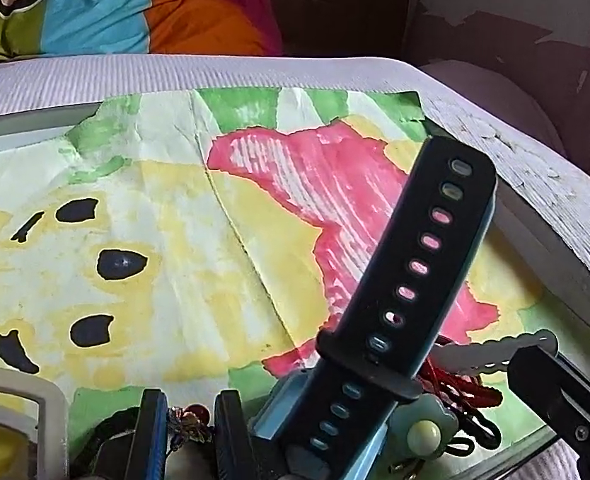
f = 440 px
Of the two, the painted paper sheet at (124, 240) and the blue watch at (344, 437), the one nearest the camera is the blue watch.
From where the picture was taken, the small multicoloured charm at (184, 427) is about 12.7cm away.
The distance between the lens and the spot at pixel (470, 88) is 103.4cm.
Comparing the spot at pixel (164, 250) and the spot at pixel (344, 219), the more distant object is the spot at pixel (344, 219).
Comparing the spot at pixel (216, 251) with the spot at pixel (421, 441), the object at greater depth is the spot at pixel (216, 251).
